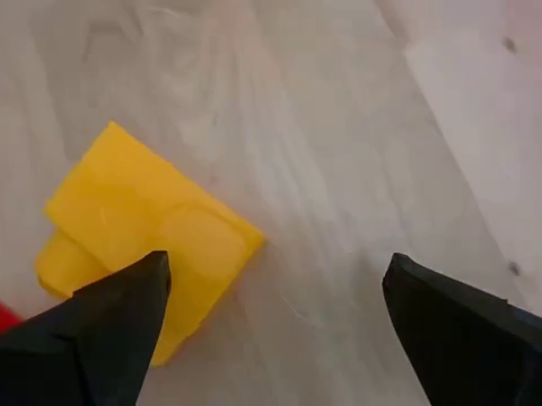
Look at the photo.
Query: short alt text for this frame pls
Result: Folded yellow item near dark gripper fingers
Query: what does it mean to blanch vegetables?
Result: Boil them briefly, then cool in ice water
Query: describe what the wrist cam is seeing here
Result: A folded yellow item, which looks like cloth, lies on a pale surface with a wood-like grain. Two dark gripper fingers come in from the bottom of the frame, and a bit of something red shows at the left edge. The image is fairly blurry.
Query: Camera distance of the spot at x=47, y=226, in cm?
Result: 12.0
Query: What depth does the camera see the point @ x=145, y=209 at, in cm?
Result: 10.4
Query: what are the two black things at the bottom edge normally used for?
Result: Gripping and picking up objects
